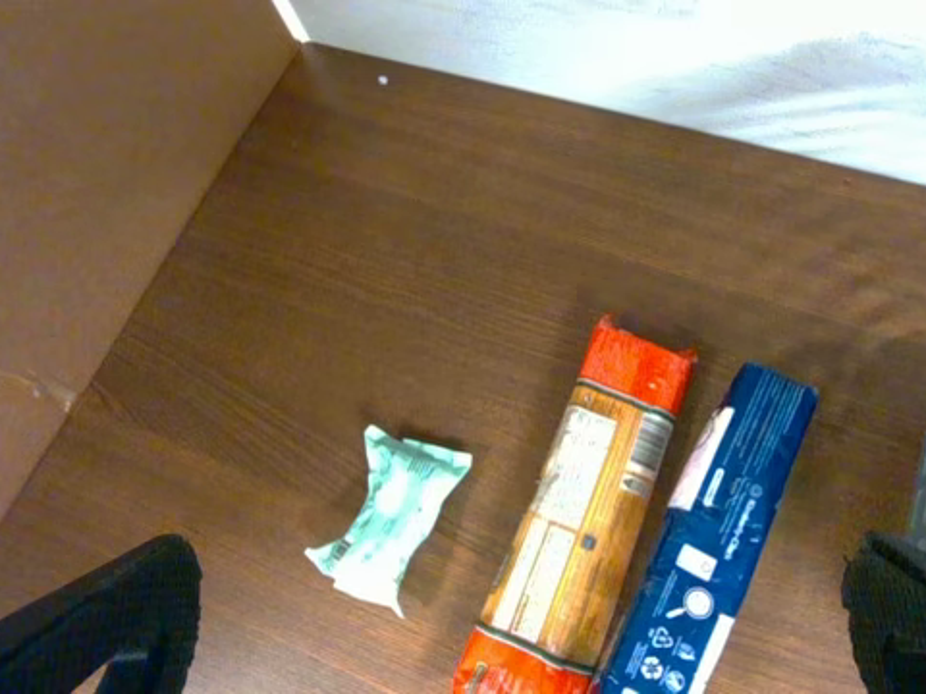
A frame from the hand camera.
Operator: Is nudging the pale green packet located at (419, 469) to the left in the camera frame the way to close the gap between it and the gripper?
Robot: no
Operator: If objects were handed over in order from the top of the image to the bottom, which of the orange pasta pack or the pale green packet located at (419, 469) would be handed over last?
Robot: the orange pasta pack
